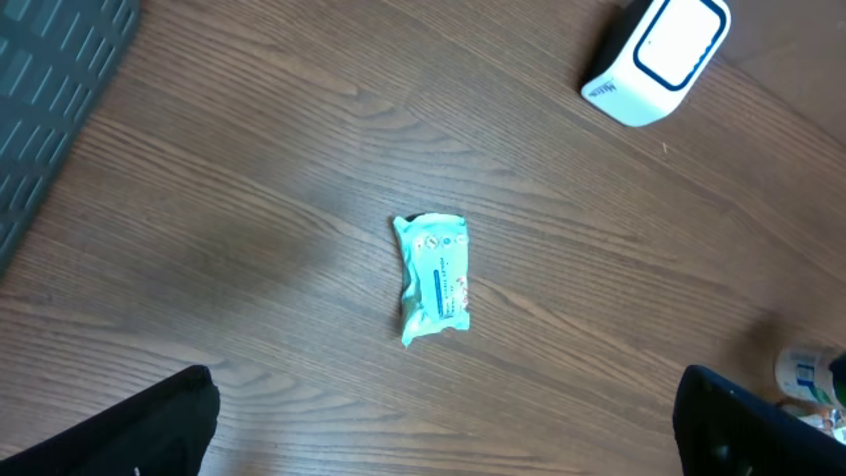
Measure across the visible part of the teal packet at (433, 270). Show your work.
Physical size ~ 11.6 cm
Opposite edges: (430, 213), (438, 330)
Size in the image = sqrt((438 - 430)**2 + (330 - 213)**2) = 117 px
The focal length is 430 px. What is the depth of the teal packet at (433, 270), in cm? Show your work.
Depth = focal length * physical size / size in the image = 430 * 11.6 / 117 = 42.6 cm
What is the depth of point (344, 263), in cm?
42.1
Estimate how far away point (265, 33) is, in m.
0.39
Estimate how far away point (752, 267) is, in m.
0.57
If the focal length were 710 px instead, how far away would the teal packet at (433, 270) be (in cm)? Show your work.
Depth = focal length * physical size / size in the image = 710 * 11.6 / 117 = 70.4 cm
